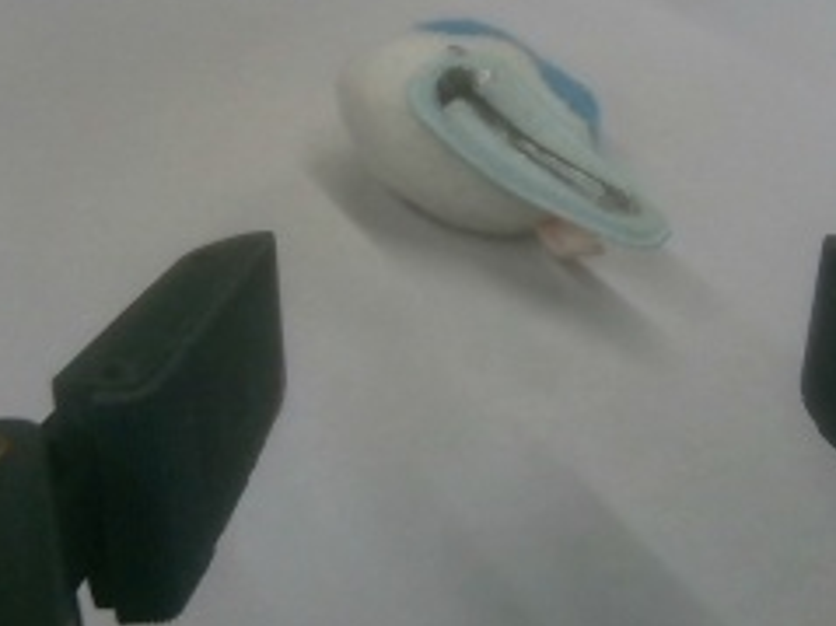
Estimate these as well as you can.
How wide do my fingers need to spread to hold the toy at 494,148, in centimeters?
4.3 cm

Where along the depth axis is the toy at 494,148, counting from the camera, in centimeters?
16.6 cm

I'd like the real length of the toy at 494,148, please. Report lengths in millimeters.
66 mm

